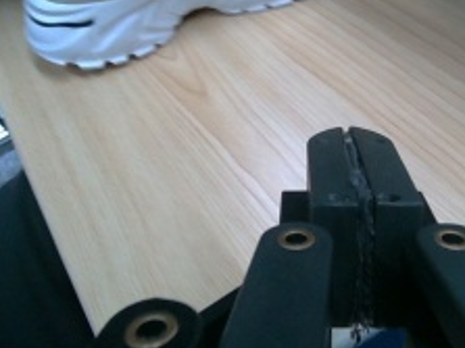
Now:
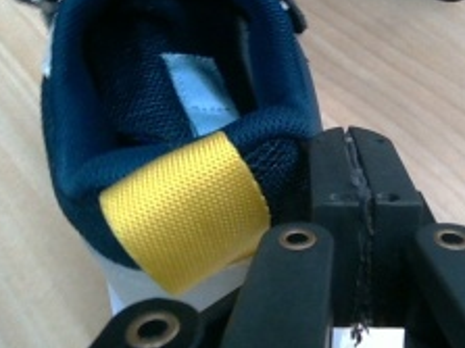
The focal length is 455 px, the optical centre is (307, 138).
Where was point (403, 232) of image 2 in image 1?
on the gripper
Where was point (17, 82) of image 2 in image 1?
hidden
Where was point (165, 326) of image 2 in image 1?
on the gripper
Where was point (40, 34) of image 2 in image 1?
[294, 170]
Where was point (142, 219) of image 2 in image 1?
out of view
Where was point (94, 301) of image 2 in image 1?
out of view
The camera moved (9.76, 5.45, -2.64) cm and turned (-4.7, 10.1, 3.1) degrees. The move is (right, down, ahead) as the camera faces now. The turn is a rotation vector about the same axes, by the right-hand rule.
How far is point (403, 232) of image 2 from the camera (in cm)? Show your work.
Same point in image 1: it moves with the camera, so can't triangulate
Estimated depth ≈ 7.7 cm
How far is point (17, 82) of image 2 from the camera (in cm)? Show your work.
Same point in image 1: hidden, so can't triangulate
Estimated depth ≈ 22.1 cm
